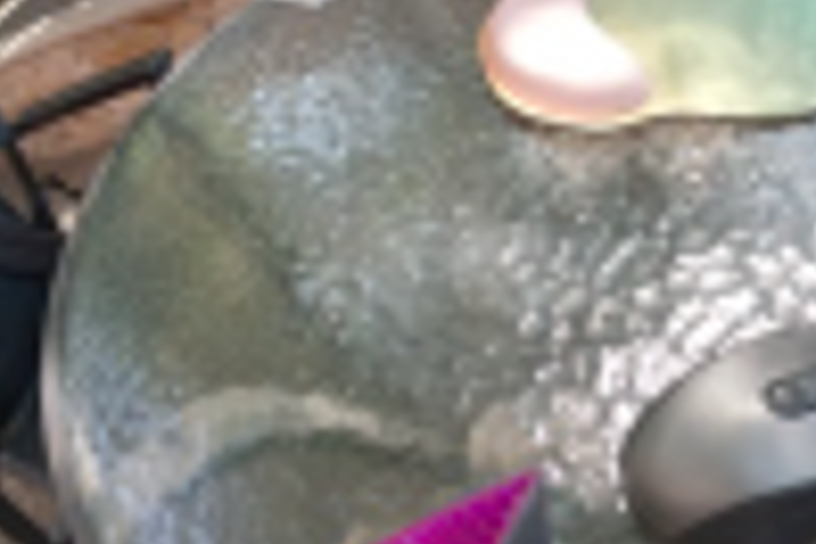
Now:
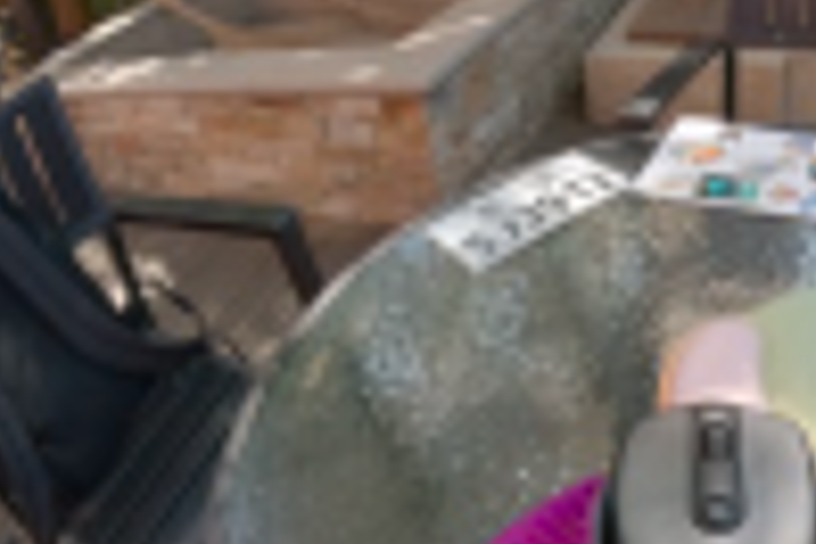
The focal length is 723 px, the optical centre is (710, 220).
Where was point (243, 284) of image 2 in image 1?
hidden
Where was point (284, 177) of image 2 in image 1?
hidden
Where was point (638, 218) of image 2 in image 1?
out of view
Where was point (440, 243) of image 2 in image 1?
out of view
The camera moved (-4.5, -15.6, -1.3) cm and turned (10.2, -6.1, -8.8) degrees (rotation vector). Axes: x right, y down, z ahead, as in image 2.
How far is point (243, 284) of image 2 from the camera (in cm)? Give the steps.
Same point in image 1: hidden, so can't triangulate
Depth ≈ 173.2 cm
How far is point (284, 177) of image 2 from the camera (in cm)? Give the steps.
Same point in image 1: hidden, so can't triangulate
Depth ≈ 188.5 cm
